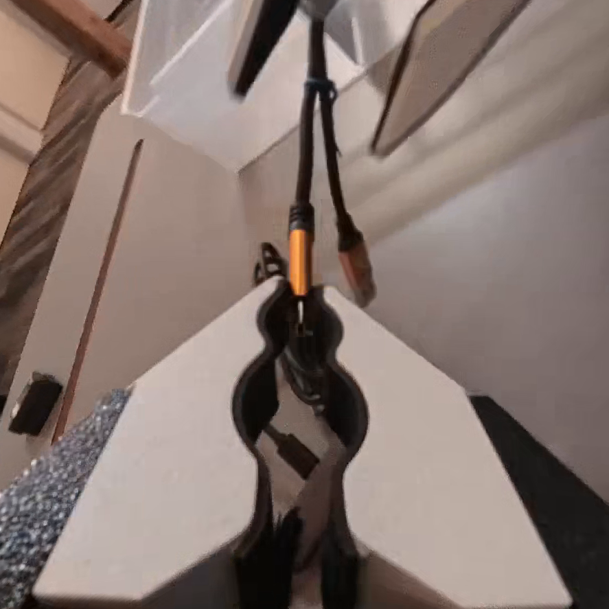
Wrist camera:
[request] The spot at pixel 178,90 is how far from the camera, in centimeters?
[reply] 39.7 centimeters
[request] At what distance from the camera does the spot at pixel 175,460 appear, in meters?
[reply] 0.080 meters
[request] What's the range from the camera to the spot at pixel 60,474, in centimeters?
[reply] 7.7 centimeters
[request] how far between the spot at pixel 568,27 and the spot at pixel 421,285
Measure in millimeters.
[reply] 150 millimeters
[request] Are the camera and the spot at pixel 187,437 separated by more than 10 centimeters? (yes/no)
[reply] no
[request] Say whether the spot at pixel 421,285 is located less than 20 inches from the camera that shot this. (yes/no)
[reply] yes
